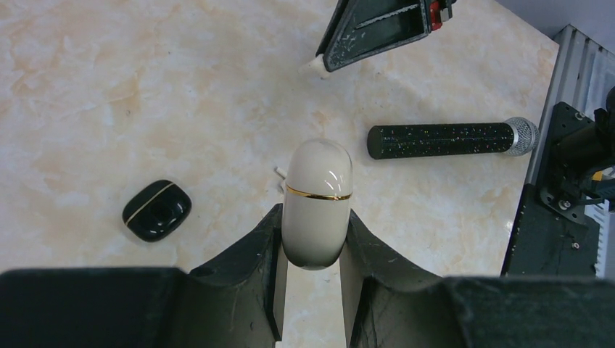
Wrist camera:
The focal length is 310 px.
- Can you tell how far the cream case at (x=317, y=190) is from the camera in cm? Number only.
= 9.4
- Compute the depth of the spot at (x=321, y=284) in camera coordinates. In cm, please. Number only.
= 30.5
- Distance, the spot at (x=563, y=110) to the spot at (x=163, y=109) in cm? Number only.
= 57.1
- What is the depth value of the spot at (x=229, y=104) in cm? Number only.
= 34.9
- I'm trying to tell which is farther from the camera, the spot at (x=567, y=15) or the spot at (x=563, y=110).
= spot at (x=567, y=15)
